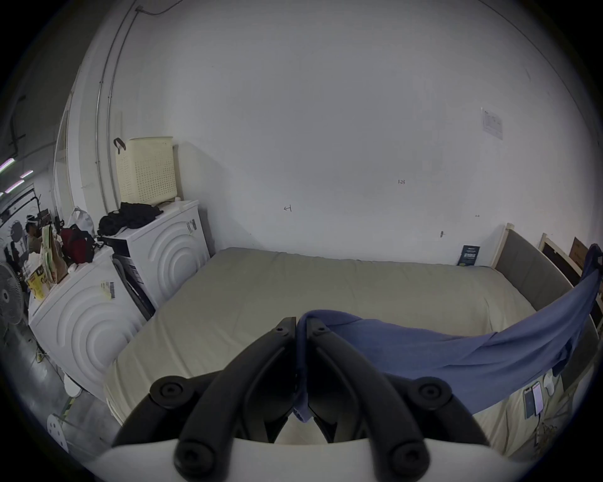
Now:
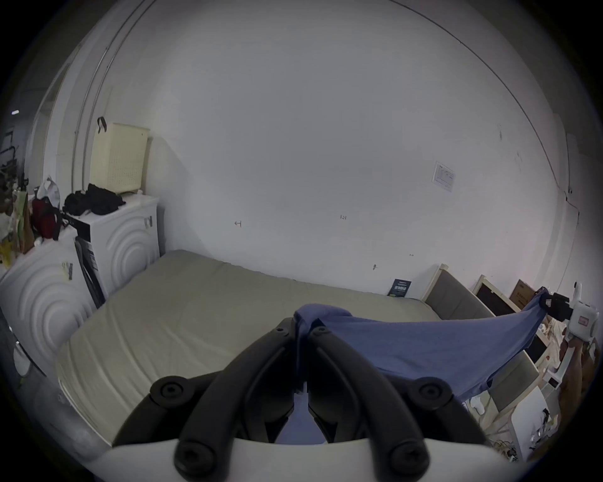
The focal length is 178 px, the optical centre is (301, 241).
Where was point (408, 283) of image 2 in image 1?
[477, 249]
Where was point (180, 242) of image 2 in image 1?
[229, 239]
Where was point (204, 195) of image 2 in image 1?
[245, 187]
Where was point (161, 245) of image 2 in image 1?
[210, 246]
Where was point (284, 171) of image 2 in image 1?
[326, 142]
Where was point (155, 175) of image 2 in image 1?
[189, 180]
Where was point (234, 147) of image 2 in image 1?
[266, 130]
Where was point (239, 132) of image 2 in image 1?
[266, 114]
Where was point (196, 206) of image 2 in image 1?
[239, 200]
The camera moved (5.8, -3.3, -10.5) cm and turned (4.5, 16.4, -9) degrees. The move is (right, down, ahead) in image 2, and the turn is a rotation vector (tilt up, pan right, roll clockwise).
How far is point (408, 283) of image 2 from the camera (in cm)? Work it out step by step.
Match in image 1: (477, 249)
Lens distortion: too large to triangulate
Depth ≈ 127.0 cm
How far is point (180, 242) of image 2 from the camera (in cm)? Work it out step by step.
Match in image 1: (229, 239)
Lens distortion: too large to triangulate
Depth ≈ 117.3 cm
